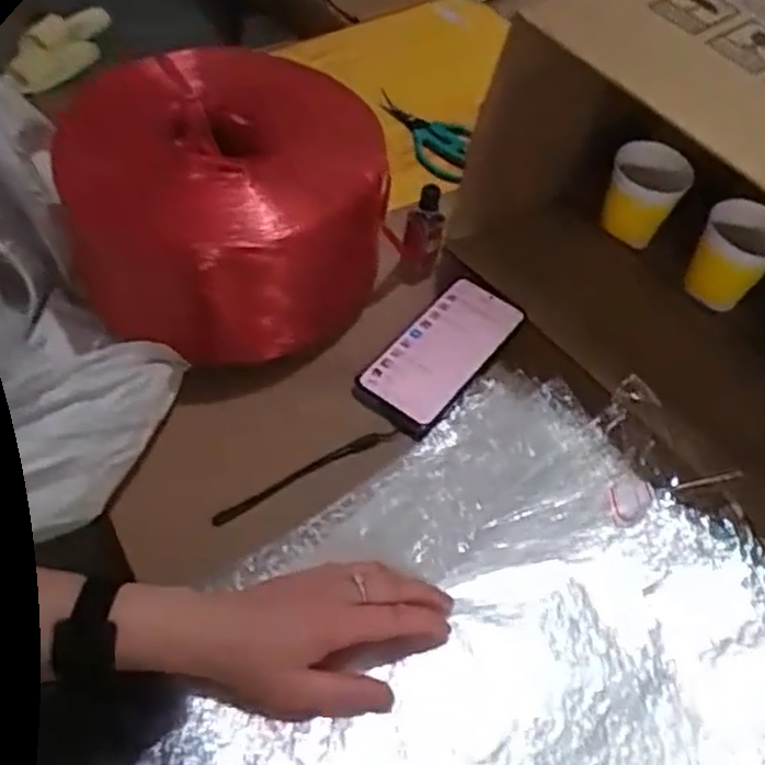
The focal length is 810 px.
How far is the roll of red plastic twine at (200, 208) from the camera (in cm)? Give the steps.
Edges: (54, 185), (389, 185)
Physical span ≈ 28.3 cm
Span in pixels = 389 − 54 = 335 px
Depth = focal length × physical span ÷ span in pixels = 810 × 28.3 ÷ 335 = 68.4 cm
